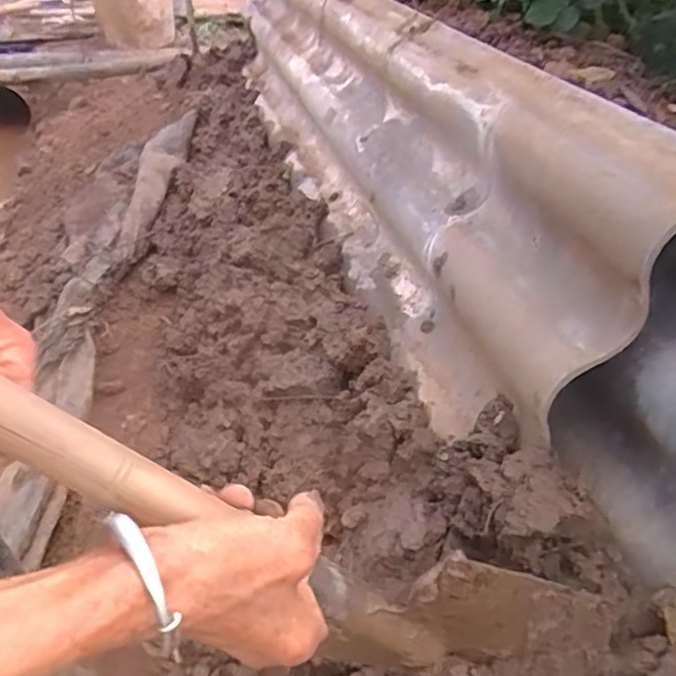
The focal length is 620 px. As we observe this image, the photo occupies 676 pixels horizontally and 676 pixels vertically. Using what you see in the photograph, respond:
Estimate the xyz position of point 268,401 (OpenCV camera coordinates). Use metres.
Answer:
(-0.077, 0.071, 0.697)

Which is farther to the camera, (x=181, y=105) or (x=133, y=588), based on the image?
(x=181, y=105)

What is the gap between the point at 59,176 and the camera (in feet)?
5.617

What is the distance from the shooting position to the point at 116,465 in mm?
289

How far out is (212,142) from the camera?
1.370 metres

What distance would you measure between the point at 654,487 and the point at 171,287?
0.781 m

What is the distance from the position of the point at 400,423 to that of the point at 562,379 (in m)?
0.168

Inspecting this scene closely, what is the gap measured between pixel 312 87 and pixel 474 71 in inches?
21.69

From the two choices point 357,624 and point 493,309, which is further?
point 493,309

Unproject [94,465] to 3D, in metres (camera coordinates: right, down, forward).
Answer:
(-0.110, 0.058, 0.286)

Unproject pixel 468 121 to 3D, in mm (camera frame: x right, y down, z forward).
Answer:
(140, -233, 663)

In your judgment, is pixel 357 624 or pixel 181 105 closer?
pixel 357 624

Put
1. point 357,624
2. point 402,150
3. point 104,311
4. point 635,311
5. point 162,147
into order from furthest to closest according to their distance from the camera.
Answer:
1. point 162,147
2. point 104,311
3. point 402,150
4. point 635,311
5. point 357,624

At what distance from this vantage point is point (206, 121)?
1.433 metres

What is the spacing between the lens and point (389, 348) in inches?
26.79

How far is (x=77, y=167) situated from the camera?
1.685 meters

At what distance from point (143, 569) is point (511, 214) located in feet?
1.569

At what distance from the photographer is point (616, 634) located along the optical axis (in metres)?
0.415

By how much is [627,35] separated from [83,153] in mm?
1513

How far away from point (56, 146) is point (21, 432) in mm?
1847

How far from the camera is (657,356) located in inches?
18.70

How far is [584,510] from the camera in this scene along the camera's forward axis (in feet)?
1.402

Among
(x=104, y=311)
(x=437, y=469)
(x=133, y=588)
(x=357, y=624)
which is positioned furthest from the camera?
(x=104, y=311)
